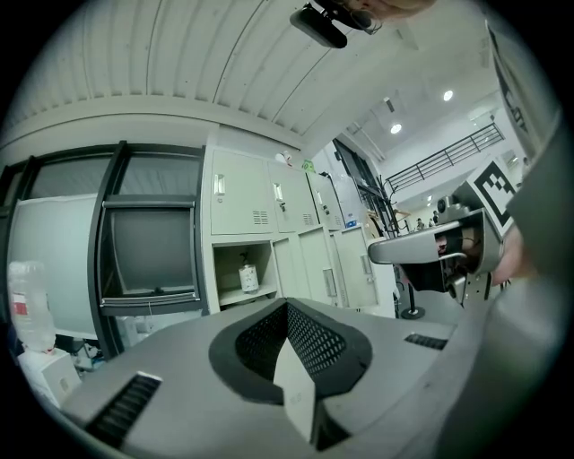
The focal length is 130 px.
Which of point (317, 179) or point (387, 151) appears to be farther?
point (387, 151)

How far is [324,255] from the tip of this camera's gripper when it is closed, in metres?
0.349

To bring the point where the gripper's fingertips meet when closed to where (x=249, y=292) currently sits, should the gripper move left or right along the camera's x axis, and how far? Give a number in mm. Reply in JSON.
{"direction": "left", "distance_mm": 162}

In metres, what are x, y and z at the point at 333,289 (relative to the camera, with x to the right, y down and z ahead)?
(0.146, 0.191, 0.403)

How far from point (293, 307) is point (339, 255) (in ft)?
2.133

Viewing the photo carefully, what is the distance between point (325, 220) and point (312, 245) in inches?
15.29

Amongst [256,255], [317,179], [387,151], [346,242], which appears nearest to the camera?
[346,242]

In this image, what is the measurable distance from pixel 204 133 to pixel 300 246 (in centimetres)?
145.9

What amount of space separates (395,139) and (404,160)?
3.056ft

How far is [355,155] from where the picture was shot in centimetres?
446.4

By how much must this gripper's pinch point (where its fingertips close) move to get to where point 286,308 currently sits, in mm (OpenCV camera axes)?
(-9, 9, -13)

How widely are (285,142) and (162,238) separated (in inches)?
67.12

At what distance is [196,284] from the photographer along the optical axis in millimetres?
885

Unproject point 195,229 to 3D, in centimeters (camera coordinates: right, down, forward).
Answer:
(-75.1, 0.0, 98.5)

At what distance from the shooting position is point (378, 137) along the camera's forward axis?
12.894 ft

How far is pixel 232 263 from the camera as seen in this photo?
822mm

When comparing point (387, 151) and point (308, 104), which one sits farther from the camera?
point (387, 151)

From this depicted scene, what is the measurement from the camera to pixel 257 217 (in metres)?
0.572

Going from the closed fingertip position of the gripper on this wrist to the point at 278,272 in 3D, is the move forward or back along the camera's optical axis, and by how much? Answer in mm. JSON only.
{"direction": "forward", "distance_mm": 441}

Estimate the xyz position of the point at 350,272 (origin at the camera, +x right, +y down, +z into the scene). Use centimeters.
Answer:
(31.8, 22.0, 63.8)

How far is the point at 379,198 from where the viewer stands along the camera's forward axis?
12.451ft

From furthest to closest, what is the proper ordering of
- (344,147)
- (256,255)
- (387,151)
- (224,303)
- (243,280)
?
(387,151), (344,147), (256,255), (243,280), (224,303)

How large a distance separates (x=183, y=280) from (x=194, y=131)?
140.9 cm

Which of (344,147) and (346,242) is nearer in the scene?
(346,242)

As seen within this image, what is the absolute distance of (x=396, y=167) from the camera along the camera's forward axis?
4.441 meters

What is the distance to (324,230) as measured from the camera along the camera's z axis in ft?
1.424

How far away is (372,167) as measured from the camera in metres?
4.807
